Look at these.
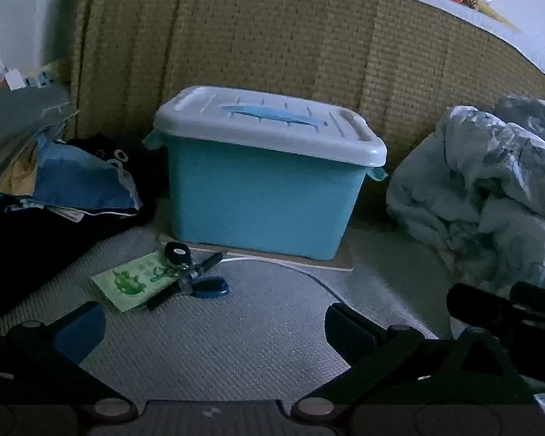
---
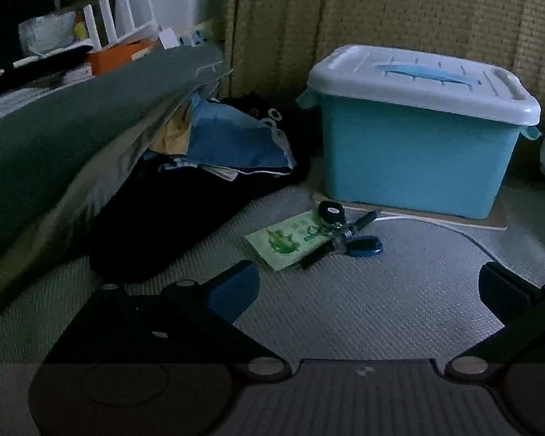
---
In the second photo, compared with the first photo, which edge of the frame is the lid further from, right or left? left
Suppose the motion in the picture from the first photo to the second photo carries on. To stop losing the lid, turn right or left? right
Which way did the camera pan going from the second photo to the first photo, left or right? right
